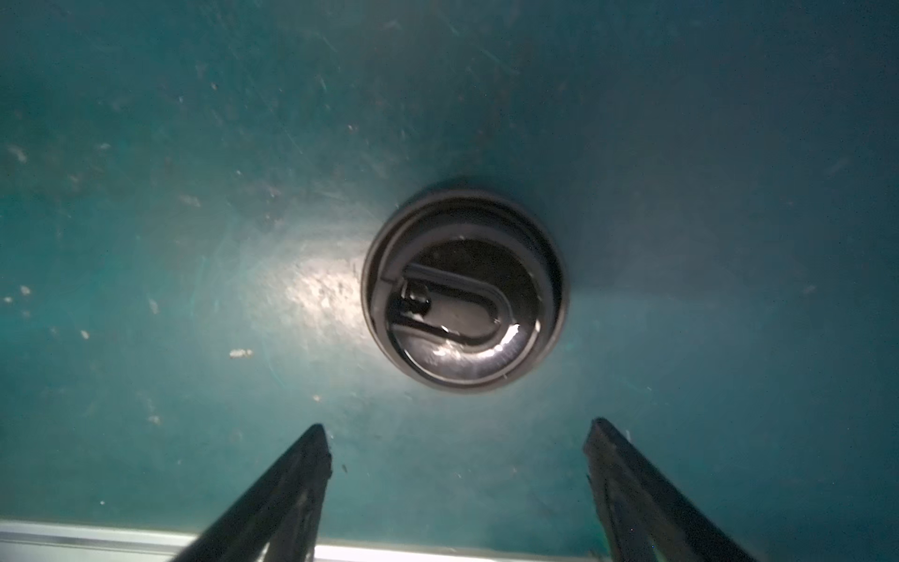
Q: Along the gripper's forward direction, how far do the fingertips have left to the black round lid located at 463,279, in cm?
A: 4.8
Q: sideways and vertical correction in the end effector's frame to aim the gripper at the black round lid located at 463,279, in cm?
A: 0.5 right, 3.1 up
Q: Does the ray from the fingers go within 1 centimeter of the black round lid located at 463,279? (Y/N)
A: N
